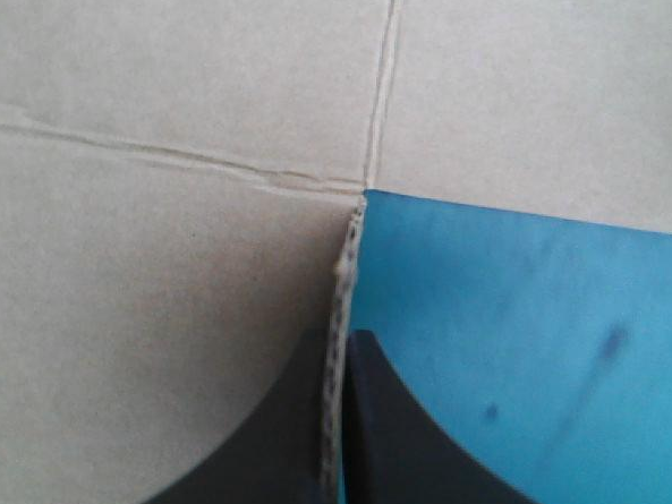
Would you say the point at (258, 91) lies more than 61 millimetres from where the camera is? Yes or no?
yes
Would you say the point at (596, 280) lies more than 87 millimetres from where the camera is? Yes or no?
yes
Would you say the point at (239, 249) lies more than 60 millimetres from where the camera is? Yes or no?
yes
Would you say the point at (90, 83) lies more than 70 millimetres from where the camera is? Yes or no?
yes
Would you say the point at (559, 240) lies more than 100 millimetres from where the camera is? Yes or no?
yes
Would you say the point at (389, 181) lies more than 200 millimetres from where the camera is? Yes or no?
no
